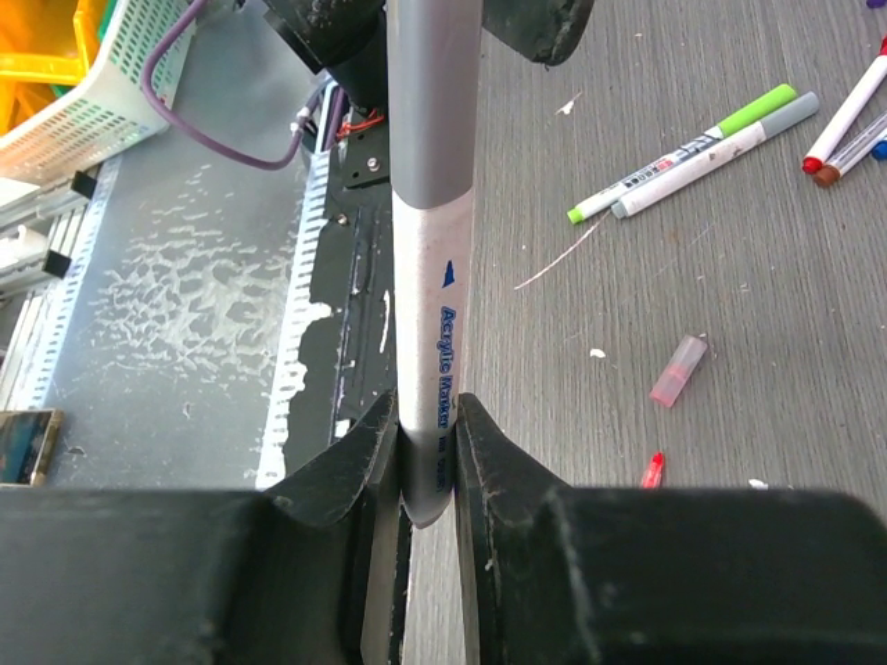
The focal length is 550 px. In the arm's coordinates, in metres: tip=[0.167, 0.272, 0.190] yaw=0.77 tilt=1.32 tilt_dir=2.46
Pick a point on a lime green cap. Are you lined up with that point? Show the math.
Lime green cap: at (783, 93)
Going straight down, the gripper lands at: (572, 491)
Offset right in the image ≈ 0.147 m
Offset up in the image ≈ 0.208 m
Image right, in the arm's axes = (cos(yaw), sin(yaw)) = (cos(0.77), sin(0.77)) = (0.718, 0.696)
Image up, in the arm's axes = (-sin(yaw), cos(yaw)) = (-0.696, 0.718)
Move = offset right × image right + offset up × image up = 0.147 × (0.718, 0.696) + 0.208 × (-0.696, 0.718) = (-0.039, 0.252) m
Goal = tip + move = (0.167, 0.272) + (-0.039, 0.252) = (0.128, 0.524) m
Distance to move = √((-0.039)² + 0.252²) = 0.255 m
Lined up (within 0.02 m)? 0.255 ≥ 0.02, so no
